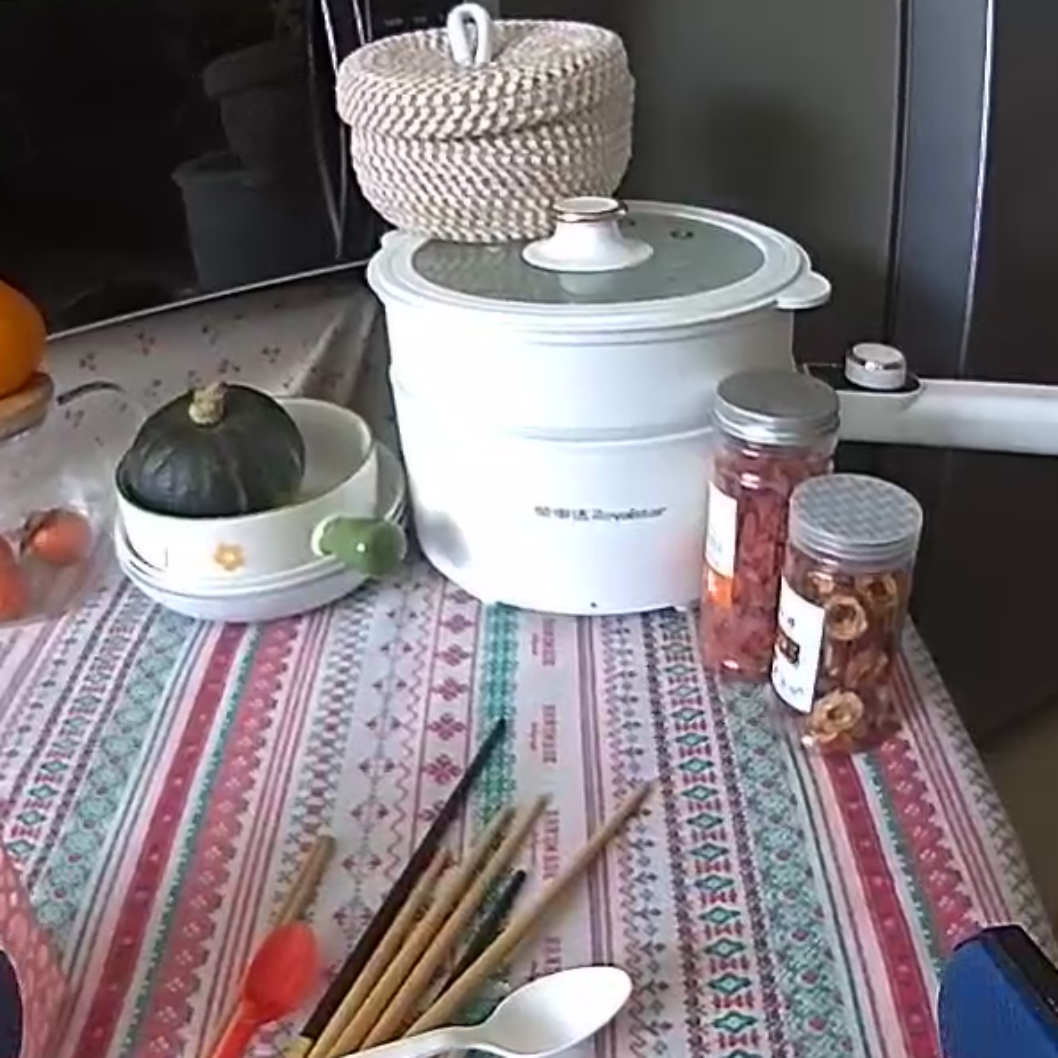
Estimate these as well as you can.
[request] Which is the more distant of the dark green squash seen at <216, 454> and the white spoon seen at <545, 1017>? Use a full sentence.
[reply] As for the dark green squash seen at <216, 454> and the white spoon seen at <545, 1017>, the farther away is the dark green squash.
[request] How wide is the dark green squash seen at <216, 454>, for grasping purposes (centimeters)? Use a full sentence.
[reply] The dark green squash seen at <216, 454> is approximately 9.9 centimeters in width.
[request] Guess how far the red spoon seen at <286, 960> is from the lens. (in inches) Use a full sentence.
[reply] From where the picture was taken, the red spoon seen at <286, 960> is about 15.6 inches away.
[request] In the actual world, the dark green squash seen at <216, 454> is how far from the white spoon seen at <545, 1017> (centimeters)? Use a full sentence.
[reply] The distance separating the dark green squash seen at <216, 454> and the white spoon seen at <545, 1017> is roughly 34.3 centimeters.
